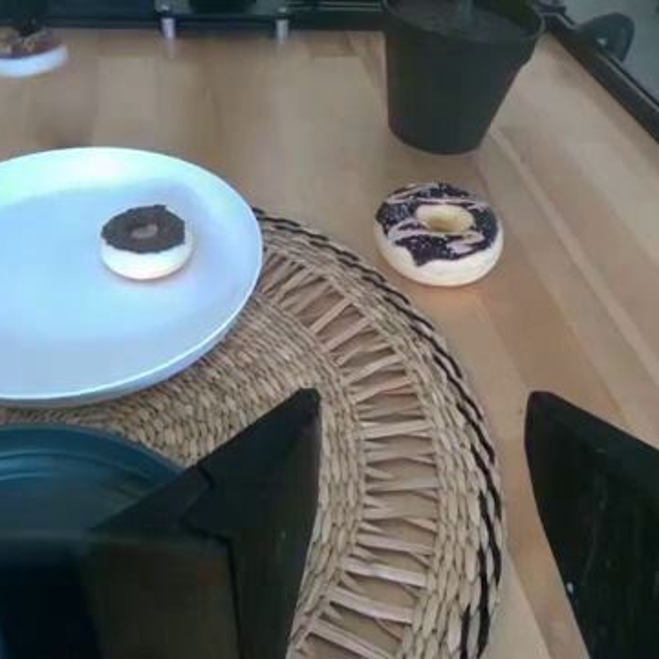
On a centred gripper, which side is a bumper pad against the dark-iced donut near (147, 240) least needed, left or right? right
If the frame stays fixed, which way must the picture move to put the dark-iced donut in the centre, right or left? right
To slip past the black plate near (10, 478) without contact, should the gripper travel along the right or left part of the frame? right
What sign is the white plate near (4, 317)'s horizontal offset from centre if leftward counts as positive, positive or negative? positive
